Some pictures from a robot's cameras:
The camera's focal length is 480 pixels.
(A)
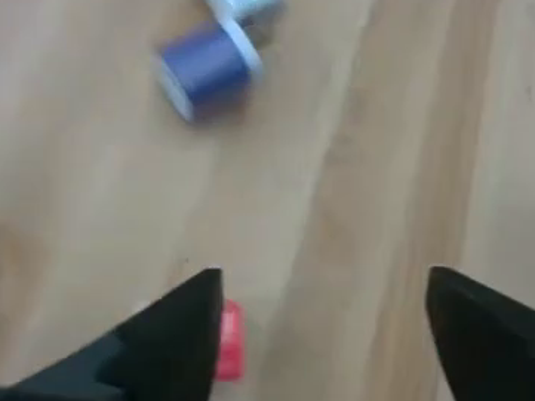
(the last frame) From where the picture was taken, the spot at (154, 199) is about 202 millimetres away.
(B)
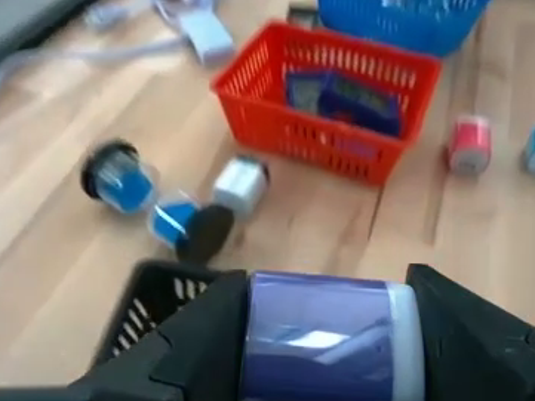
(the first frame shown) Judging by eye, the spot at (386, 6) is 252 millimetres from the camera.
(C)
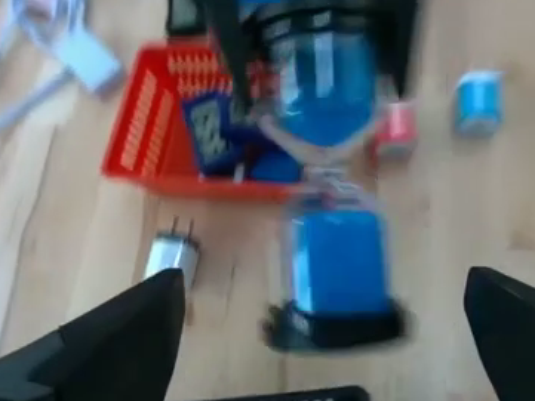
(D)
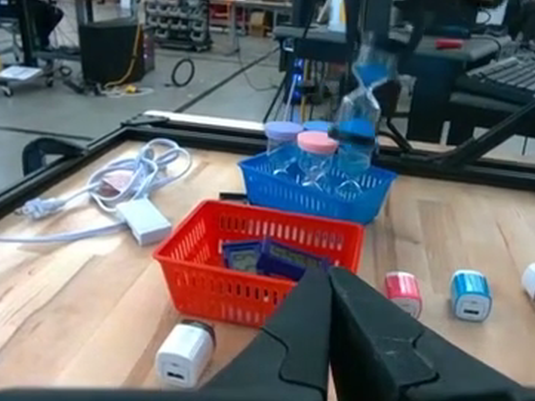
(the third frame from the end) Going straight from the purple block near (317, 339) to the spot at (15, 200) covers 329 millimetres.
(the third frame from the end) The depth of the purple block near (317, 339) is 91 millimetres.
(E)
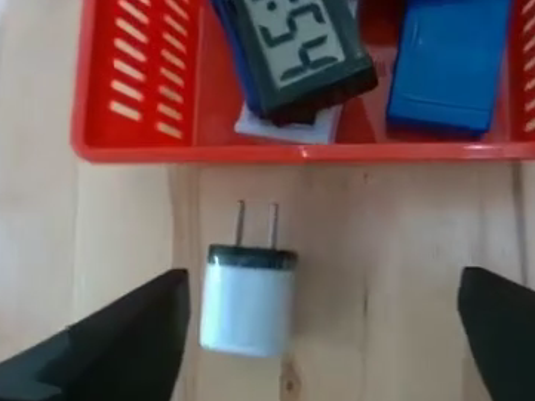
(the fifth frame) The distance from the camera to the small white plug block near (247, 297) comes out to 152 millimetres.
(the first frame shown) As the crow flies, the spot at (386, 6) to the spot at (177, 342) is 231 millimetres.
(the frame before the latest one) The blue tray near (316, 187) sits 515 millimetres from the camera.
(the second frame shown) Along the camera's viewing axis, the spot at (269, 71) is 423 millimetres out.
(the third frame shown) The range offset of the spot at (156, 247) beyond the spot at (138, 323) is 250 millimetres.
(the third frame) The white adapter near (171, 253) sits 325 millimetres from the camera.
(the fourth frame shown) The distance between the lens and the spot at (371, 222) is 561 millimetres.
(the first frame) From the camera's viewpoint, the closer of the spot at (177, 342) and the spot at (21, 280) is the spot at (177, 342).
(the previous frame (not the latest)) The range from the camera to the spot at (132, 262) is 458 millimetres.
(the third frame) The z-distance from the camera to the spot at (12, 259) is 380 millimetres.
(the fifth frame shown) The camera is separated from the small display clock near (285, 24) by 143 millimetres.
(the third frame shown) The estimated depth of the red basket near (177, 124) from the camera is 396 millimetres.
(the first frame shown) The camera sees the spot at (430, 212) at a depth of 227 millimetres.
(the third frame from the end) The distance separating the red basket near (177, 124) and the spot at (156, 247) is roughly 115 millimetres.
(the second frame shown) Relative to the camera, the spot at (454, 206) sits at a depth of 353 millimetres.
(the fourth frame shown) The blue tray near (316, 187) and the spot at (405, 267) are 124 millimetres apart.
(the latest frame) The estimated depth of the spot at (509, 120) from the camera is 168 millimetres.
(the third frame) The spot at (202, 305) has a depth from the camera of 339 millimetres.
